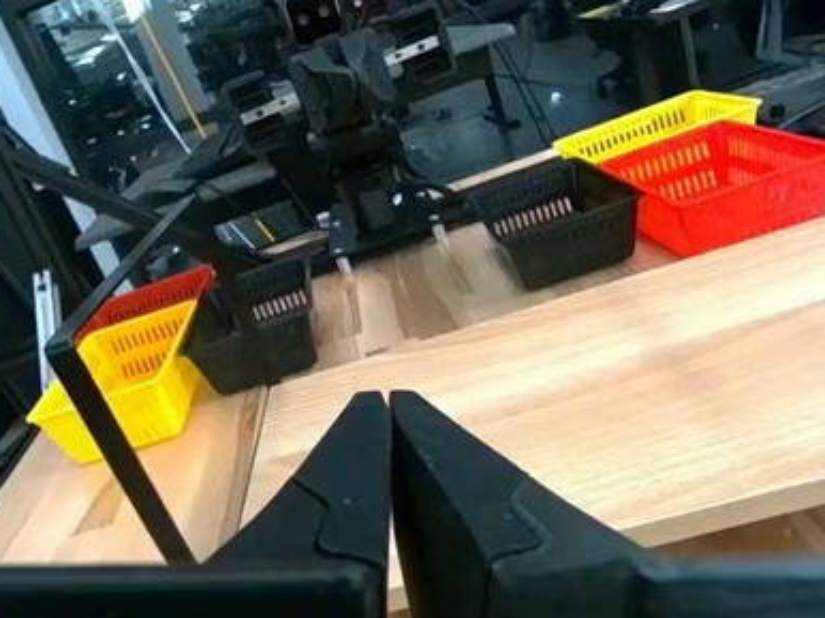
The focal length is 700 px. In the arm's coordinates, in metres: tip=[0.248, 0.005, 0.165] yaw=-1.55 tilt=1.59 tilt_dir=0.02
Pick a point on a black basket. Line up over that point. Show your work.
Black basket: at (576, 246)
Spot straight below the gripper: below the image
Error right in the image ≈ 0.134 m
Error up in the image ≈ 0.400 m
Image right, in the arm's axes = (cos(yaw), sin(yaw)) = (cos(-1.55), sin(-1.55)) = (0.021, -1.000)
Image up, in the arm's axes = (-sin(yaw), cos(yaw)) = (1.000, 0.021)
Move = error right × image right + error up × image up = 0.134 × (0.021, -1.000) + 0.400 × (1.000, 0.021) = (0.403, -0.126) m
Goal = tip + move = (0.248, 0.005) + (0.403, -0.126) = (0.651, -0.121) m
Distance to move = √(0.403² + (-0.126)²) = 0.422 m
Lined up before the move (within 0.02 m)? 0.422 ≥ 0.02, so no
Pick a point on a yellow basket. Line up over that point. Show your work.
Yellow basket: at (157, 418)
Spot straight below the gripper: below the image
Error right in the image ≈ -0.198 m
Error up in the image ≈ 0.364 m
Image right, in the arm's axes = (cos(yaw), sin(yaw)) = (cos(-1.55), sin(-1.55)) = (0.021, -1.000)
Image up, in the arm's axes = (-sin(yaw), cos(yaw)) = (1.000, 0.021)
Move = error right × image right + error up × image up = -0.198 × (0.021, -1.000) + 0.364 × (1.000, 0.021) = (0.360, 0.206) m
Goal = tip + move = (0.248, 0.005) + (0.360, 0.206) = (0.608, 0.211) m
Distance to move = √(0.360² + 0.206²) = 0.415 m
Lined up before the move (within 0.02 m)? 0.415 ≥ 0.02, so no
